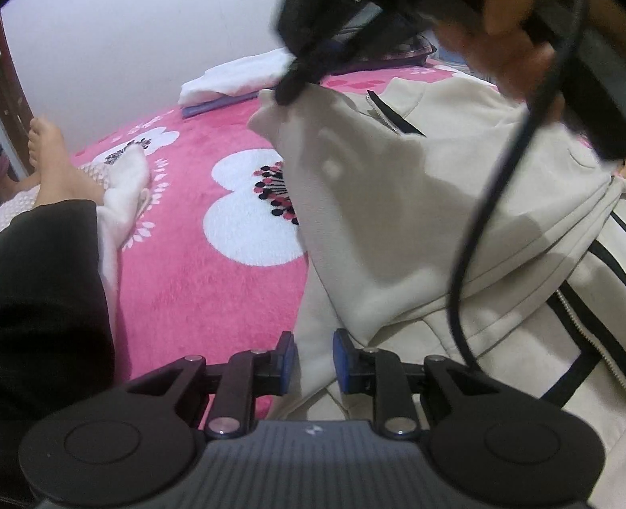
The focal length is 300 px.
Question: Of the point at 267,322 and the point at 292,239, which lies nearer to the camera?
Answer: The point at 267,322

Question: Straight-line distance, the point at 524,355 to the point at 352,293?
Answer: Roughly 11.5 centimeters

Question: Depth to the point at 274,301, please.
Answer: Roughly 20.0 centimeters

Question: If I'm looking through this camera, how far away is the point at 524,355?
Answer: Roughly 13.8 centimeters

